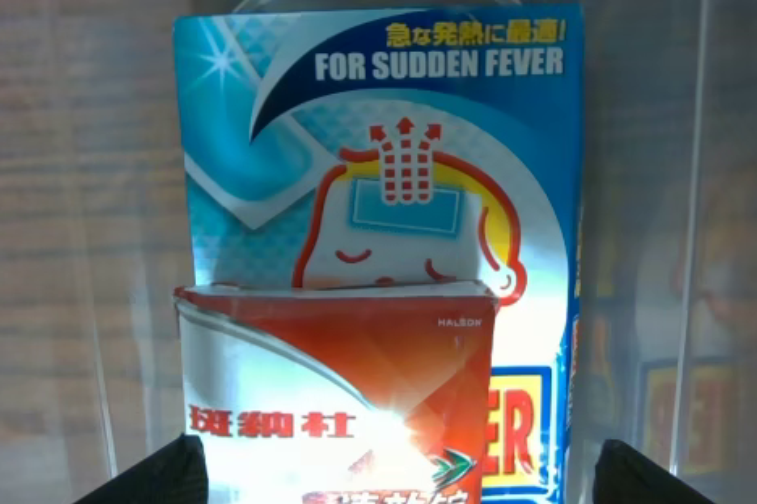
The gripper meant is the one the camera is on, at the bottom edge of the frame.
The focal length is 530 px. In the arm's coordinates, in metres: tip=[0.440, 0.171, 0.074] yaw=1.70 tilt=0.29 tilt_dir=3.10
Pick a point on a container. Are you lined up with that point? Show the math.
Container: at (740, 88)
Going straight down, the gripper lands at: (394, 435)
Offset right in the picture ≈ 0.113 m
Offset up in the picture ≈ 0.089 m
Picture right, in the arm's axes = (cos(yaw), sin(yaw)) = (cos(1.70), sin(1.70)) = (-0.129, 0.992)
Picture up, in the arm's axes = (-sin(yaw), cos(yaw)) = (-0.992, -0.129)
Move = offset right × picture right + offset up × picture up = 0.113 × (-0.129, 0.992) + 0.089 × (-0.992, -0.129) = (-0.103, 0.101) m
Target = tip + move = (0.440, 0.171) + (-0.103, 0.101) = (0.337, 0.272) m
Length of the move = √((-0.103)² + 0.101²) = 0.144 m
Lined up (within 0.02 m)? 0.144 ≥ 0.02, so no
